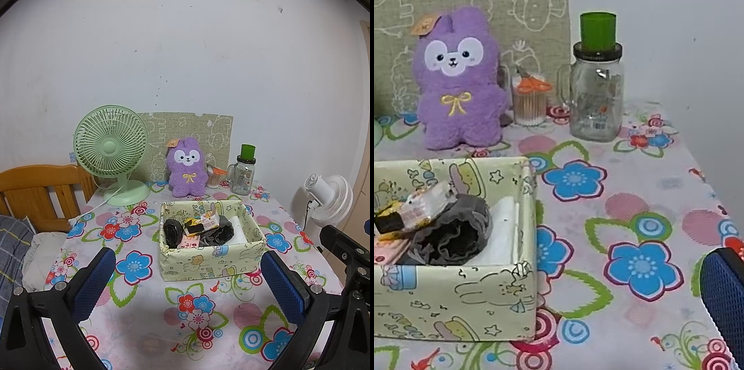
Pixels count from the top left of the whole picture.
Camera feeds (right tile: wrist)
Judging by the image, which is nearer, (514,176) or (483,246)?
(483,246)

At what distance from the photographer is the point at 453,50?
585 millimetres

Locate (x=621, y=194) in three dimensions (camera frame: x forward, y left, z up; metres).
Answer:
(0.518, -0.078, -0.013)

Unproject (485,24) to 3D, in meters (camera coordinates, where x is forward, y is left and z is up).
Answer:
(0.616, 0.115, 0.254)

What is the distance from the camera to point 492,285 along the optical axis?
29.1 cm

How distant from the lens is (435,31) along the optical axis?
1.951 ft

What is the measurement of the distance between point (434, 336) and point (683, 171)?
0.388 metres

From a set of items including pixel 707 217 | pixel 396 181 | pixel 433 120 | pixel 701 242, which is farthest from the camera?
pixel 433 120

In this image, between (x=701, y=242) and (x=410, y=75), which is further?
(x=410, y=75)

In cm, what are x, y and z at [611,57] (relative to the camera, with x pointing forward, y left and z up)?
(55.5, -7.4, 17.6)

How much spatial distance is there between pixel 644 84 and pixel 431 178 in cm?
46.6

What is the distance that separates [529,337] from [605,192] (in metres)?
0.238

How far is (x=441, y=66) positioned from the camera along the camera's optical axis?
0.580 meters

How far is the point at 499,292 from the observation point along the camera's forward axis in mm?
297

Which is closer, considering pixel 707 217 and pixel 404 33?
pixel 707 217

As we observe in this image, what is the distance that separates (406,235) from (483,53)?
0.339 metres

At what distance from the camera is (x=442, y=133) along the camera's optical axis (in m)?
0.596

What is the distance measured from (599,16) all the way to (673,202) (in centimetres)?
27.2

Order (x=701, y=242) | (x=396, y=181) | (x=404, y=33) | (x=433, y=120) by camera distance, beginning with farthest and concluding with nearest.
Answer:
(x=404, y=33)
(x=433, y=120)
(x=701, y=242)
(x=396, y=181)

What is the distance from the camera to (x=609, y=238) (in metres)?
0.453

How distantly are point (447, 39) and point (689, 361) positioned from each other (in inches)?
21.21

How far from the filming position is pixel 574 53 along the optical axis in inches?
22.46

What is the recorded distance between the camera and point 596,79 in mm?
576
